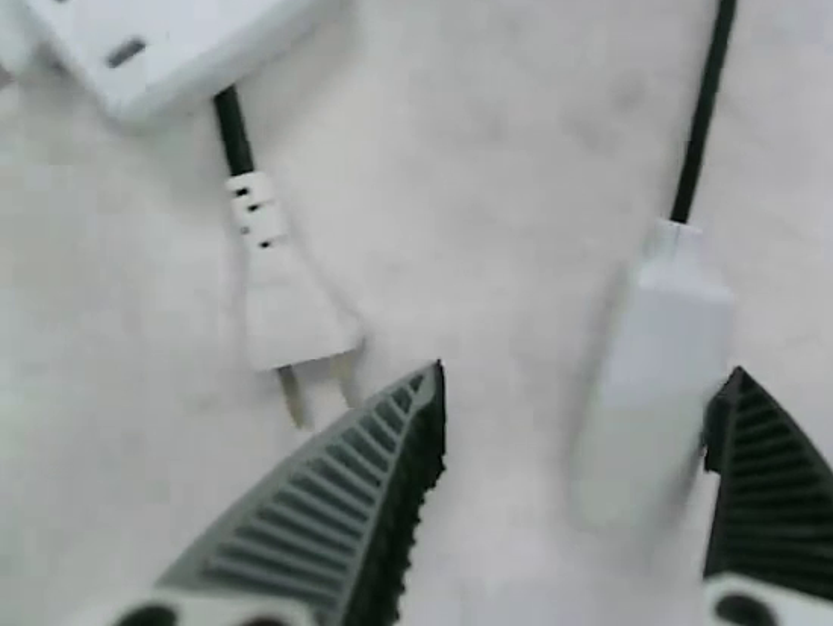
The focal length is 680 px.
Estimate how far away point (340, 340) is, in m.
0.15
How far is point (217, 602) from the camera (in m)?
0.07
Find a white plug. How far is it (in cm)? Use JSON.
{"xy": [664, 364], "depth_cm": 14.5}
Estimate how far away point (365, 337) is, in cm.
14.9
